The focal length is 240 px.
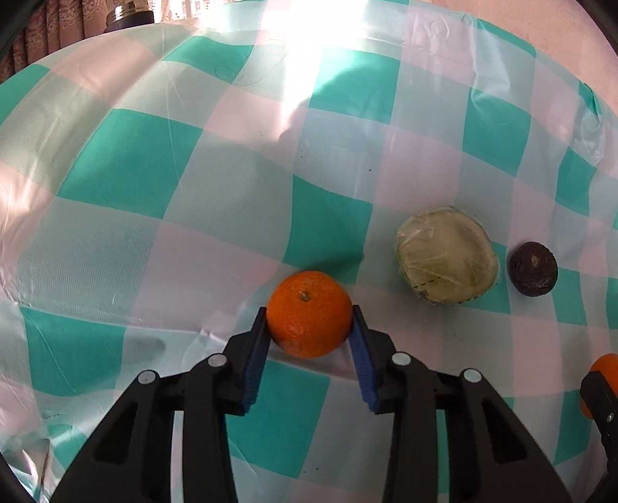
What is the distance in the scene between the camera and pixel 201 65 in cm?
11.8

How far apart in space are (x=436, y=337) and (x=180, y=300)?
5.18 inches

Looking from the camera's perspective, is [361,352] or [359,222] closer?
[361,352]

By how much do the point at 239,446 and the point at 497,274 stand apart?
0.16 m

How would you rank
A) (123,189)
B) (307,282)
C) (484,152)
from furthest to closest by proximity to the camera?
(484,152)
(307,282)
(123,189)

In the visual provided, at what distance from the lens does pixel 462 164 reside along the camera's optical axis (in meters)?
0.14

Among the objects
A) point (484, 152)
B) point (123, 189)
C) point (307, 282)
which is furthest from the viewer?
point (484, 152)

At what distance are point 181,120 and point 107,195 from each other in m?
0.05

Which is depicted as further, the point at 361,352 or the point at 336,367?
the point at 336,367

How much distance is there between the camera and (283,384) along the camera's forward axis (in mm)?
108

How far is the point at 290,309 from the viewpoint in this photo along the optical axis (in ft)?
0.33

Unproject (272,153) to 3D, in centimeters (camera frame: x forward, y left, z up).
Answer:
(12.8, 2.0, 5.5)

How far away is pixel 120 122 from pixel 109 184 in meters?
0.04

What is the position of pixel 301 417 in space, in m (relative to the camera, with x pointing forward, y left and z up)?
(0.097, 0.004, -0.079)

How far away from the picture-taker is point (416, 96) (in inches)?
5.24

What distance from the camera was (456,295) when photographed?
0.347ft

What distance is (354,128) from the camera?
0.480ft

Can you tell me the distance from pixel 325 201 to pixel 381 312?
0.07 meters

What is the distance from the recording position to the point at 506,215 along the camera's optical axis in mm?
141

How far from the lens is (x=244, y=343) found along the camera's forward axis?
90 millimetres

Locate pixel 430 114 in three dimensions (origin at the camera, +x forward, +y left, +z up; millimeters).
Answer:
(135, -84, 96)

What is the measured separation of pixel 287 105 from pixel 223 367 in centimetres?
15.9
